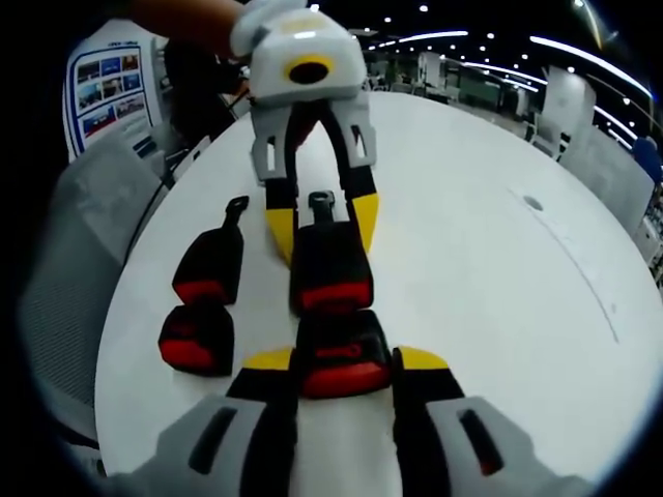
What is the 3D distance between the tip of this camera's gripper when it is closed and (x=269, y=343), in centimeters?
4.9

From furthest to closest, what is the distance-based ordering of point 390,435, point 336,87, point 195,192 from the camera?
point 195,192, point 336,87, point 390,435

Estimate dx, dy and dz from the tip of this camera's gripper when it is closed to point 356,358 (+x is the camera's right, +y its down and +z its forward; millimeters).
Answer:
(5, -10, -26)

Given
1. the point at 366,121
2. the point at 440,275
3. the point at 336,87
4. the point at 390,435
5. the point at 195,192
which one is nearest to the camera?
the point at 390,435

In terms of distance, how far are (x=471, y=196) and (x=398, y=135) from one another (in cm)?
25.6

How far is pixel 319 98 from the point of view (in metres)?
0.126

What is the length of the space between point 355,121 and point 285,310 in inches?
5.70

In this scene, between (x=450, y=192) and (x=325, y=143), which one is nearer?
(x=450, y=192)

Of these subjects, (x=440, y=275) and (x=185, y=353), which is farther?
(x=440, y=275)

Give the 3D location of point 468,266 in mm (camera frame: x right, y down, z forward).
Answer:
(113, 11, 165)

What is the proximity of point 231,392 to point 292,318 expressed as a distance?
0.269 ft

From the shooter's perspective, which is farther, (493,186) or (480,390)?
(493,186)

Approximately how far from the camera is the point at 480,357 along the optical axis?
0.112 metres

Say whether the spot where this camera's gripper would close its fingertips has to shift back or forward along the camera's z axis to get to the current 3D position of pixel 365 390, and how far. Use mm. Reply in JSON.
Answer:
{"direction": "back", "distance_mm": 30}

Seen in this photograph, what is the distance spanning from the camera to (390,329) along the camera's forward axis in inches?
5.28

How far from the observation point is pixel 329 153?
0.337 m

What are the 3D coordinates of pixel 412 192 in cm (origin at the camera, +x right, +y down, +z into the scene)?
(9.0, -7.5, 24.6)

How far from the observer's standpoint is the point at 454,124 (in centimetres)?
54.6

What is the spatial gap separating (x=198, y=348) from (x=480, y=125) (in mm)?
973

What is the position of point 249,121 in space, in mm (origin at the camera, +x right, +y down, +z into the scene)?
(-328, -488, 650)

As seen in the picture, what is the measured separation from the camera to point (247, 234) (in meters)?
0.204

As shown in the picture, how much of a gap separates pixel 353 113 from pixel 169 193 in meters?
0.362

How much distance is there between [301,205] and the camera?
0.232 meters

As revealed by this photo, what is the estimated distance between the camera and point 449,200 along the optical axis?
0.235m

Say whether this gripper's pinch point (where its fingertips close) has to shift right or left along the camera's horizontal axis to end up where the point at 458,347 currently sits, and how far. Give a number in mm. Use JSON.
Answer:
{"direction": "right", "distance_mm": 76}

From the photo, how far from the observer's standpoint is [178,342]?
9.7cm

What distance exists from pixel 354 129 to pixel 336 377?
159mm
